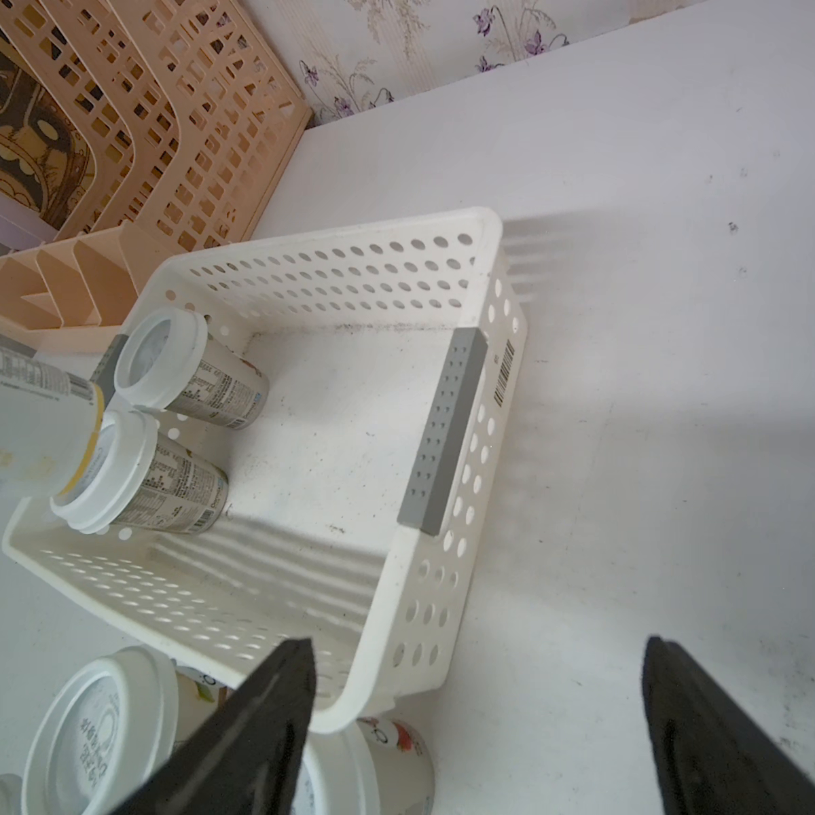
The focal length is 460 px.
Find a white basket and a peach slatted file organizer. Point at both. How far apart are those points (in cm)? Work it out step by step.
White basket: pixel (344, 310), depth: about 34.2 cm
Peach slatted file organizer: pixel (54, 295), depth: about 47.0 cm
Difference in the image plane: about 33.6 cm
Depth difference = 47.0 - 34.2 = 12.8 cm
Total distance = sqrt(difference in the image plane^2 + depth difference^2) = sqrt(33.6^2 + 12.8^2) = 36.0 cm
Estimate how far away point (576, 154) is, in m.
0.336
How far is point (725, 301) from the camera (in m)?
0.241
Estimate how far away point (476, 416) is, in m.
0.219
